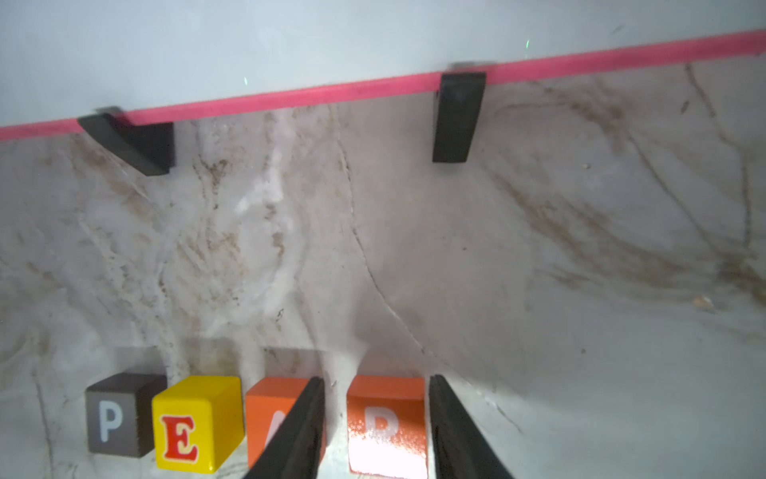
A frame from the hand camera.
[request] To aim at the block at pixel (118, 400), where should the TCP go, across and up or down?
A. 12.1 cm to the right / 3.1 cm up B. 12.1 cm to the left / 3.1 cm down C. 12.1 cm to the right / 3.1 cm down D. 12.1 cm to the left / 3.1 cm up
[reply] B
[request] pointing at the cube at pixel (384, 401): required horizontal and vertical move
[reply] 0.2 cm to the right / 0.4 cm down.
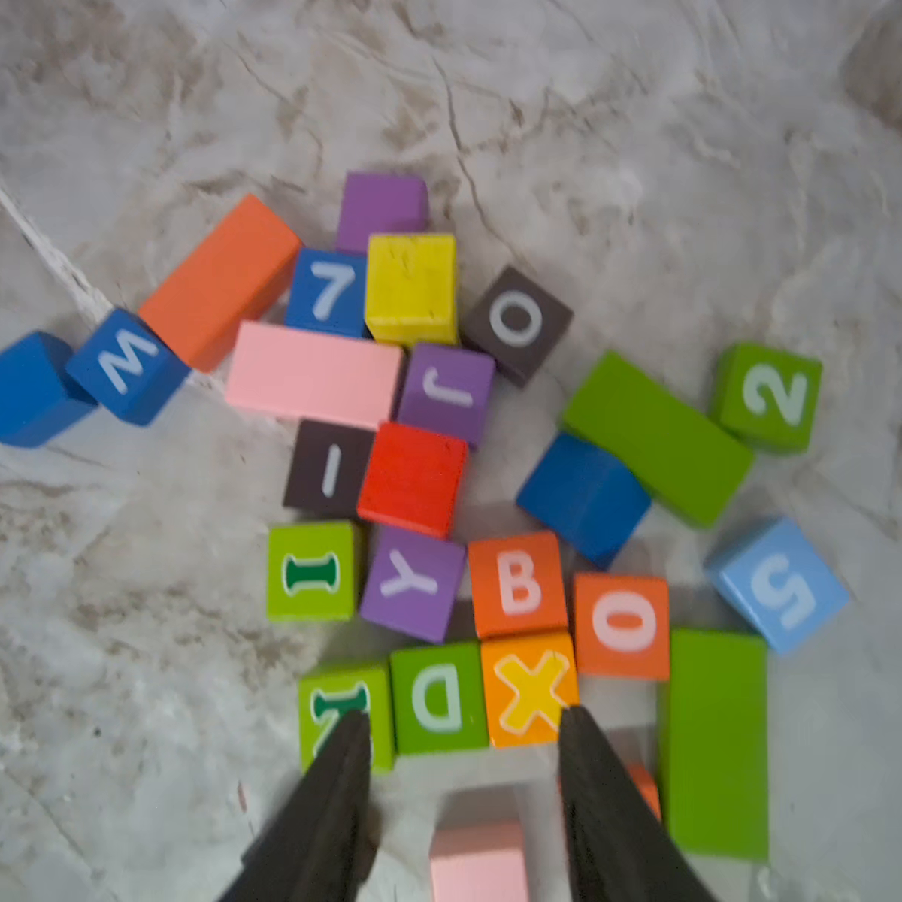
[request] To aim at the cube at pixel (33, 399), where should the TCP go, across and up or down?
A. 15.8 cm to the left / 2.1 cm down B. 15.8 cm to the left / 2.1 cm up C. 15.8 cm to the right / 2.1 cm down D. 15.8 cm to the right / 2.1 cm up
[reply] B
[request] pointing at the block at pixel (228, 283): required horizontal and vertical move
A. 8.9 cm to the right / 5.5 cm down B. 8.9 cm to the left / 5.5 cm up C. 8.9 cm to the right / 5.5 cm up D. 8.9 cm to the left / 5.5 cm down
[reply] B
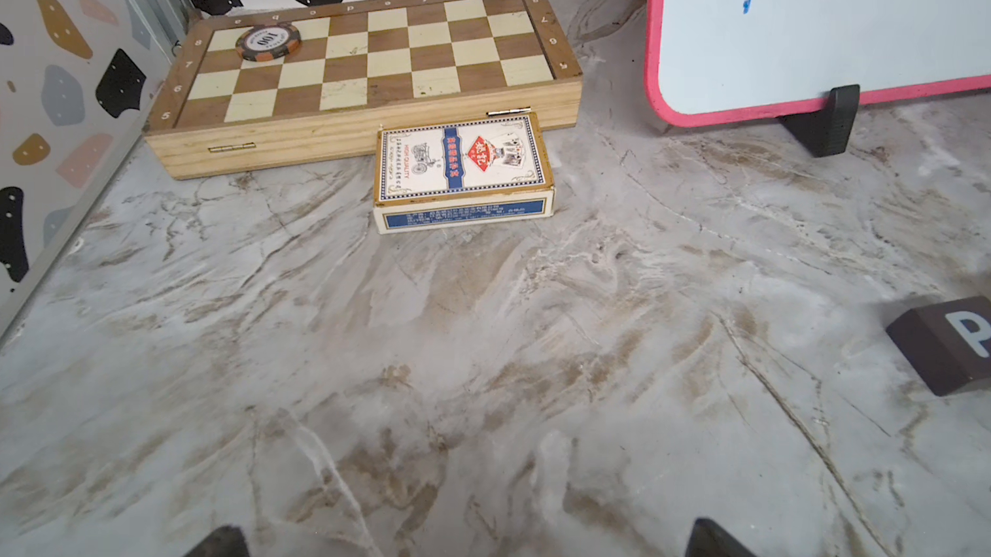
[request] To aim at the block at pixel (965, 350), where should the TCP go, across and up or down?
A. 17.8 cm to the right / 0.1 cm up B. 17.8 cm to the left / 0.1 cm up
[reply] A
